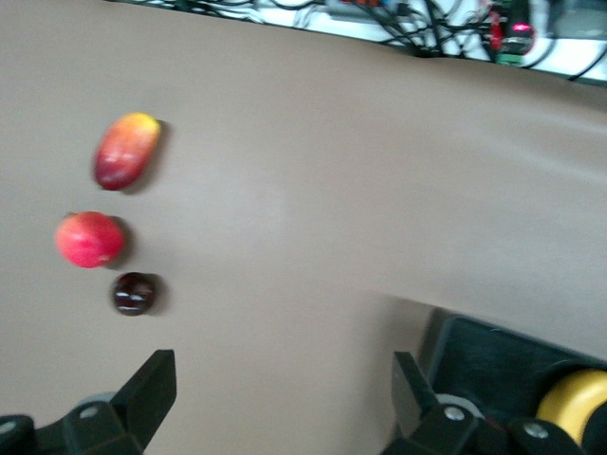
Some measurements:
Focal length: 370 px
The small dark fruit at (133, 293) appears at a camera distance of 0.492 meters.
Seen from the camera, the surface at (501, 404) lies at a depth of 0.473 meters.
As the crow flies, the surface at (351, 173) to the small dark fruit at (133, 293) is 0.336 meters.
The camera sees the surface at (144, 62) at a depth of 0.545 meters.
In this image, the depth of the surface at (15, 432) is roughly 0.095 meters.
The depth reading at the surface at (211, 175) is 0.529 meters.
